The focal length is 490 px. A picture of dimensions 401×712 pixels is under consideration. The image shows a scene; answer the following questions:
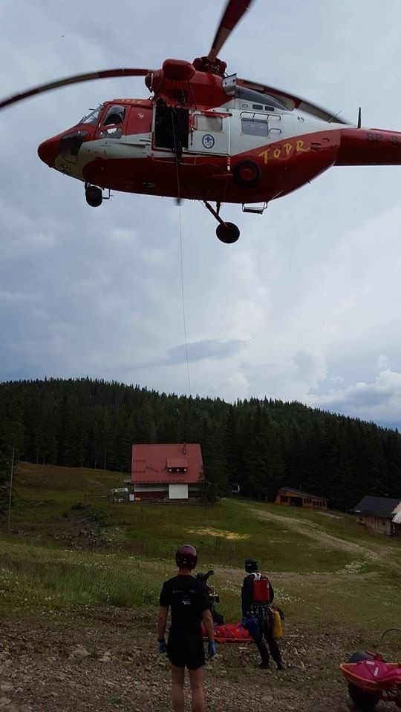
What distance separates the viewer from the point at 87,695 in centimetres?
580

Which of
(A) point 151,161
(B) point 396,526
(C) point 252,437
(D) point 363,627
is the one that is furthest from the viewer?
(C) point 252,437

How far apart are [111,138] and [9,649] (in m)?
9.35

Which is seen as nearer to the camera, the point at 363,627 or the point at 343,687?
the point at 343,687

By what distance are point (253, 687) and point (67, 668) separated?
263cm

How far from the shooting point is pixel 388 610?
1695 centimetres

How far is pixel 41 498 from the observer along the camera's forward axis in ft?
170

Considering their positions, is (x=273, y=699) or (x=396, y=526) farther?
(x=396, y=526)

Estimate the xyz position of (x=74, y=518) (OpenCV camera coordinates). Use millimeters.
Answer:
(-10814, 14004, 42219)

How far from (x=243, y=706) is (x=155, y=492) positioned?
162ft

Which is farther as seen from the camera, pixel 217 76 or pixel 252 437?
pixel 252 437

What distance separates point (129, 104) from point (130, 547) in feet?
88.0

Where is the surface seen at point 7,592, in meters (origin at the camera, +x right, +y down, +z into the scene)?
(-3.88, 4.77, 9.91)

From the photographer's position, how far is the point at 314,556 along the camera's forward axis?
3262cm

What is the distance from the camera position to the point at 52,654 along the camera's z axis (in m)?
6.95

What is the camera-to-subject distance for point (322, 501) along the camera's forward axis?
238ft

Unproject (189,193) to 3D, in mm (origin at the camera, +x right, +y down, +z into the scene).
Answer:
(-237, -3570, 10812)

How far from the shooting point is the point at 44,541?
100 feet

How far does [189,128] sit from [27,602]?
997 cm

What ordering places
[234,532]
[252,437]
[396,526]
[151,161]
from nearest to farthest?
1. [151,161]
2. [234,532]
3. [396,526]
4. [252,437]

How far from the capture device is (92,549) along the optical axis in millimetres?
28172

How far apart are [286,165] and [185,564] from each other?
342 inches

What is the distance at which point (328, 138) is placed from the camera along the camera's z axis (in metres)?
11.2
